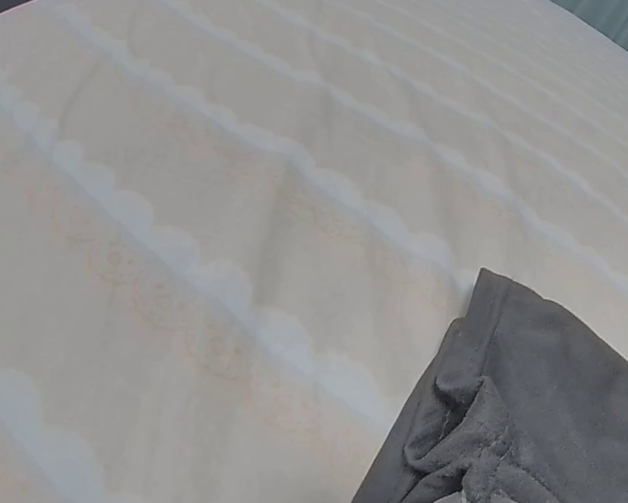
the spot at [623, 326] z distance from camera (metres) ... 0.161
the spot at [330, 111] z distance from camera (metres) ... 0.239
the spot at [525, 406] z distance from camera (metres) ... 0.114
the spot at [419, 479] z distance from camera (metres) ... 0.104
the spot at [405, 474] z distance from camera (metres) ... 0.108
